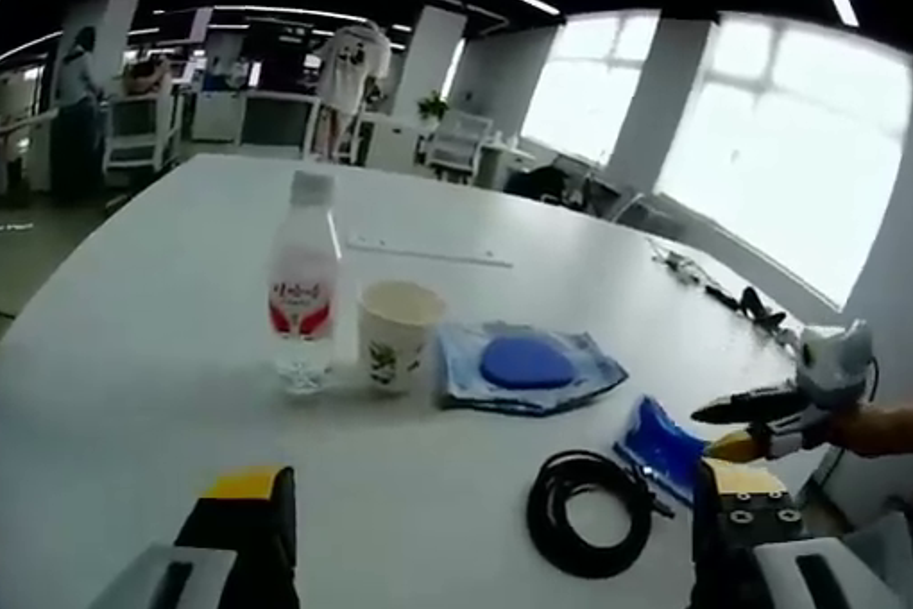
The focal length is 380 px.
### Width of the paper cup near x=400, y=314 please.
5.4 centimetres

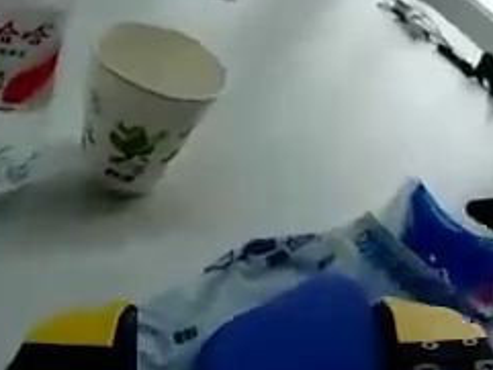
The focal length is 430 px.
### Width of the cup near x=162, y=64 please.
5.8 centimetres

